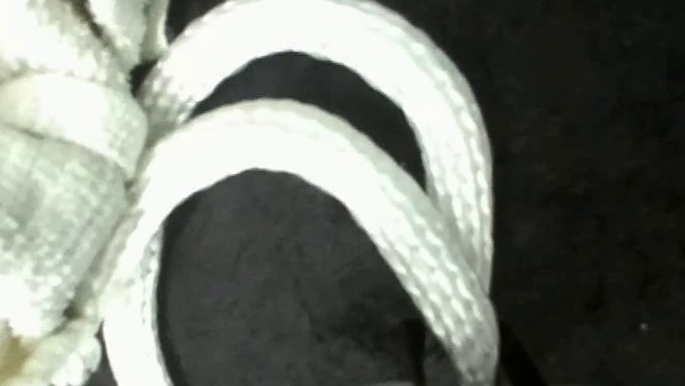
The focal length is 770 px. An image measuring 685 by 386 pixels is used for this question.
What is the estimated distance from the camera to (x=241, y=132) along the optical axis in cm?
16.1

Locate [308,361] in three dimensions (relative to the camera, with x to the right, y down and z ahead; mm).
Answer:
(-9, 45, 200)

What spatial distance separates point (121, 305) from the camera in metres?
0.192

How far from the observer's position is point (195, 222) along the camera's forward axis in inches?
7.68

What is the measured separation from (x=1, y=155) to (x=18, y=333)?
36 millimetres

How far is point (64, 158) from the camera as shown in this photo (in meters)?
0.150

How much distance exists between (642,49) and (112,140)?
4.35 inches

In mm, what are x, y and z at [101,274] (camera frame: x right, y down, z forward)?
(-52, 18, 164)

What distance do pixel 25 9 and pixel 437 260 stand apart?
3.63 inches

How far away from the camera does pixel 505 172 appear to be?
6.95 inches

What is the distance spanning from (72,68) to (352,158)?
5.9 cm

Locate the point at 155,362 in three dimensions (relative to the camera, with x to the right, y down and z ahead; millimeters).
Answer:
(-50, 45, 200)

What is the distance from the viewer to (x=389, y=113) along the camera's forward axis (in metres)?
0.179

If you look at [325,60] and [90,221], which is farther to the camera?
[325,60]

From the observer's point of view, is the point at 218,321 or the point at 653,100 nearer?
the point at 653,100

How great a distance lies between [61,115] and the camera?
153 mm

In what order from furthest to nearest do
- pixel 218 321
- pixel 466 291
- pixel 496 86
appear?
pixel 218 321 > pixel 496 86 > pixel 466 291

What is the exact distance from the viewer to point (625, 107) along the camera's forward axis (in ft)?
0.552

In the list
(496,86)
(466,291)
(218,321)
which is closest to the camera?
(466,291)

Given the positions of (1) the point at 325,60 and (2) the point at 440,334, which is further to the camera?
(1) the point at 325,60

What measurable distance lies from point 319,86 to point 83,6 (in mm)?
54

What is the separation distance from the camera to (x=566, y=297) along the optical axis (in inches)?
7.11
